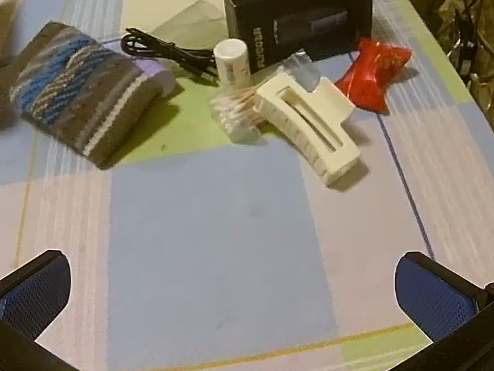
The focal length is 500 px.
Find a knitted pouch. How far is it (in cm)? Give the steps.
Location: (77, 88)
Opposite edges: (51, 134), (108, 49)
Apparent size = √((108 − 51)² + (134 − 49)²) = 102 px
Physical size ≈ 9.0 cm
Distance from the camera = focal length × physical size ÷ apparent size = 500 × 9.0 ÷ 102 = 44.1 cm
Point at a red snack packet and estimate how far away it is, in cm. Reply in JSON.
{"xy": [380, 62], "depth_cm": 42.1}
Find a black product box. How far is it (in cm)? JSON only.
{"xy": [313, 7], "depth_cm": 42.8}
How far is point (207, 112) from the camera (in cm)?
42.7
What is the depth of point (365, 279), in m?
0.31
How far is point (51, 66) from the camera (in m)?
0.42
